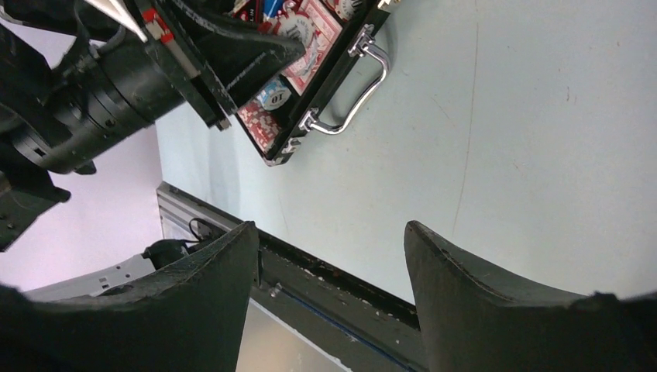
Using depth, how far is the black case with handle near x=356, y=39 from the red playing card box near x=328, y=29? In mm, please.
Close to 47mm.

